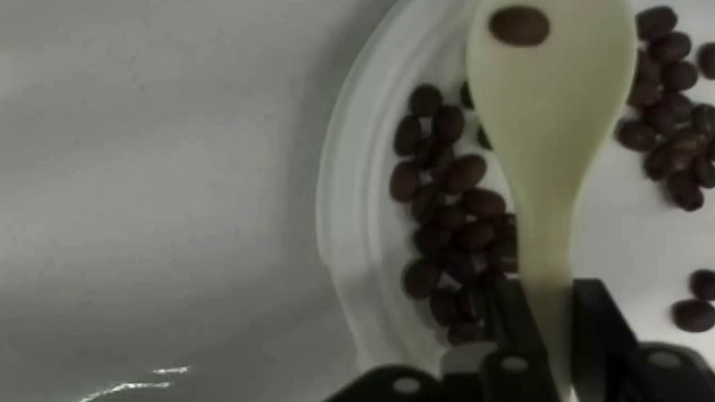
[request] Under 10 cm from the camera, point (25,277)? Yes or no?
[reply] No
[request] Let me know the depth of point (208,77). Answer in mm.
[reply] 199 mm
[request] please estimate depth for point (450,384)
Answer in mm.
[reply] 129 mm
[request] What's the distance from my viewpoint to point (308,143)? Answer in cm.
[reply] 19.9 cm
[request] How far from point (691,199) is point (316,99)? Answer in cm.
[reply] 10.1 cm
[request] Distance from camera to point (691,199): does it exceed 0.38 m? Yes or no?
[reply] No
